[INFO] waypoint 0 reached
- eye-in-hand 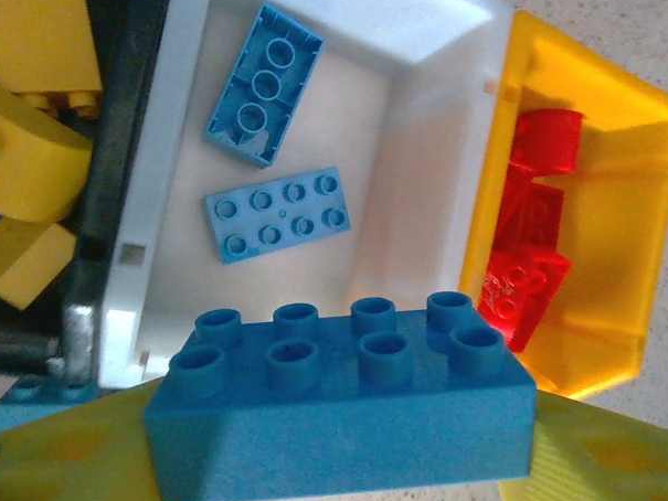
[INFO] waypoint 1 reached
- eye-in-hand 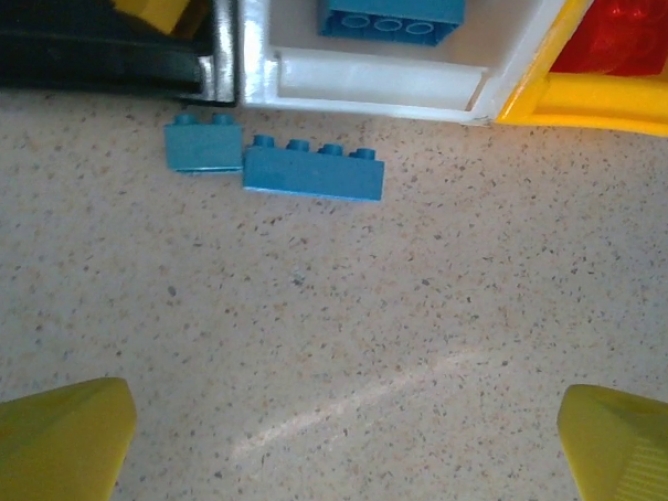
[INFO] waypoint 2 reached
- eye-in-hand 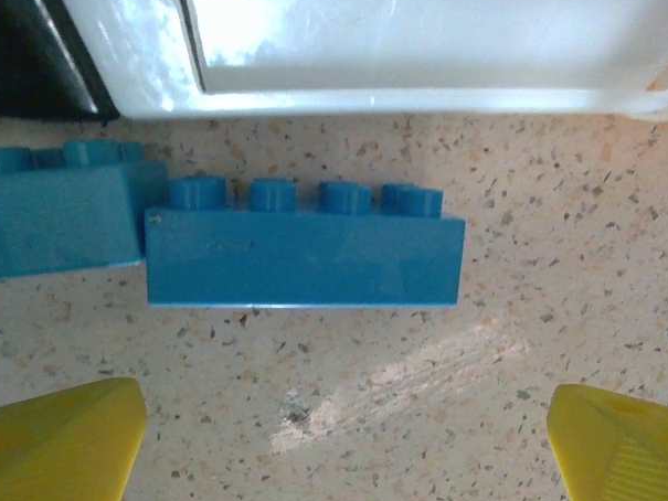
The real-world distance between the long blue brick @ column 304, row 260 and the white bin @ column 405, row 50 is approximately 0.04 m.
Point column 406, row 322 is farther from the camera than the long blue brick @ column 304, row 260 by 0.04 m.
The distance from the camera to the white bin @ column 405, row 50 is 0.07 m.
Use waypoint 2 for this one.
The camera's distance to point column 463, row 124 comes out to 0.12 m.
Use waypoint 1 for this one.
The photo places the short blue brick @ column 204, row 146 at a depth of 0.18 m.
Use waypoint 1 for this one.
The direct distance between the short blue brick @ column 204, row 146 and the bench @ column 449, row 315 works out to 0.16 m.
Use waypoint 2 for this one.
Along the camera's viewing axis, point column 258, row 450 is 0.13 m out.
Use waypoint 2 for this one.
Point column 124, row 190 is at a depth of 0.08 m.
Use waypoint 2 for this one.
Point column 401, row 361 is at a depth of 0.13 m.
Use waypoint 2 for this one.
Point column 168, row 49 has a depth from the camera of 0.06 m.
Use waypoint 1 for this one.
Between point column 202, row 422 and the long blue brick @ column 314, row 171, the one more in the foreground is the long blue brick @ column 314, row 171.
